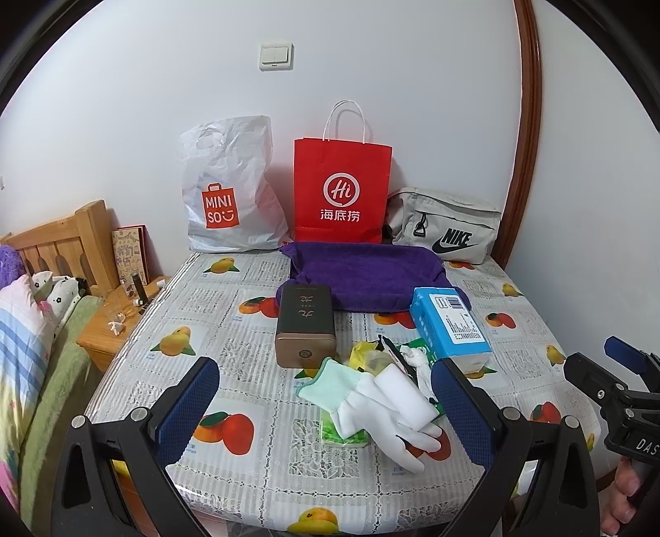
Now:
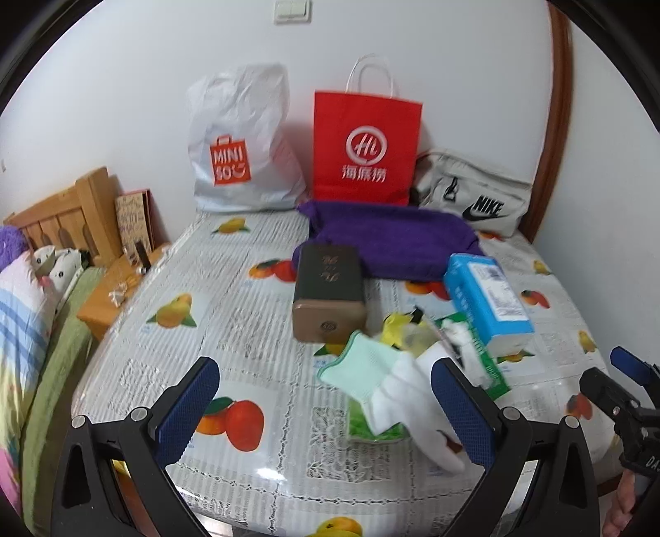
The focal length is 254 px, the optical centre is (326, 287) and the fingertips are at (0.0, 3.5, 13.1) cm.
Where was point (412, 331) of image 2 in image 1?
[375, 355]
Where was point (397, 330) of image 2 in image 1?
[362, 355]
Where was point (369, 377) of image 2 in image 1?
[337, 393]
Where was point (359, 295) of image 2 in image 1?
[330, 328]
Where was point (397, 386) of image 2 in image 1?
[359, 400]
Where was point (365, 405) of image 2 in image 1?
[333, 415]
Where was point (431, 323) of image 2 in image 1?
[390, 349]
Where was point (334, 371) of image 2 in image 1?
[309, 389]
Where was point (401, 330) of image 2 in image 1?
[366, 355]
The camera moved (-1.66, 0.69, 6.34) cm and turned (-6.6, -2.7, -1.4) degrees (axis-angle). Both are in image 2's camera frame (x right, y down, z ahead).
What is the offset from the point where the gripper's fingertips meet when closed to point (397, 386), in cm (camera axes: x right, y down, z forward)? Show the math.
Match in image 1: (359, 400)
Lens distortion: too large to triangulate
Depth by eye ≈ 20.7 cm
Right of the camera ≈ 6.3 cm
Down from the camera ≈ 8.8 cm
Offset = (right, down, depth) - fingertips = (6.3, 8.8, 20.7) - (0.0, 3.5, 13.1) = (6.3, 5.3, 7.6) cm
Would the fingertips close on that exact spot? no
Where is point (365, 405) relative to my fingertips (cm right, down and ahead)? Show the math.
Match in image 1: (333, 415)
Lens distortion: too large to triangulate
Depth by eye ≈ 19.6 cm
Right of the camera ≈ 3.3 cm
Down from the camera ≈ 10.0 cm
Offset = (right, down, depth) - fingertips = (3.3, 10.0, 19.6) - (0.0, 3.5, 13.1) = (3.3, 6.5, 6.5) cm
Would the fingertips close on that exact spot? no
